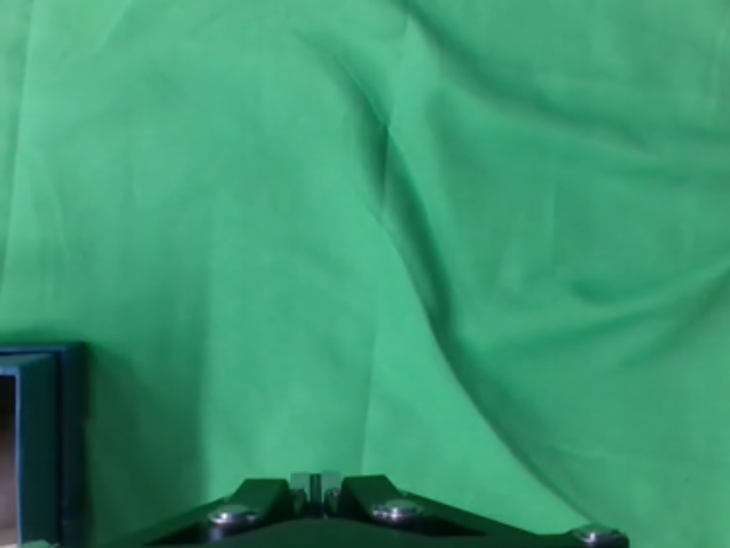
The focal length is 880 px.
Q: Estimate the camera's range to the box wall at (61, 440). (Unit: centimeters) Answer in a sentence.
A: Measured from the camera, the box wall at (61, 440) is 37.8 cm away.
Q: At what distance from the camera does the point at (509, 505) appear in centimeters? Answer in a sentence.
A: The point at (509, 505) sits 43.0 cm from the camera.
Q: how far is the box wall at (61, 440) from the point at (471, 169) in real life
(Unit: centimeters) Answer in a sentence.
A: In the real scene, the point at (471, 169) and the box wall at (61, 440) are separated by 22.3 cm, point to point.
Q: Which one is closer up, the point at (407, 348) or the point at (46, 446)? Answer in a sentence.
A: Looking at the point at (407, 348) and the point at (46, 446), what sits nearer the lens is the point at (46, 446).
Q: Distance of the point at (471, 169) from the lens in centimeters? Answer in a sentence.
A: From the lens, the point at (471, 169) is about 42.6 cm away.
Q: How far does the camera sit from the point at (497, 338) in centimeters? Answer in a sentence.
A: The point at (497, 338) sits 42.8 cm from the camera.
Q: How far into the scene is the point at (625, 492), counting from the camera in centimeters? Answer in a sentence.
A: In this image, the depth of the point at (625, 492) is roughly 43.2 cm.
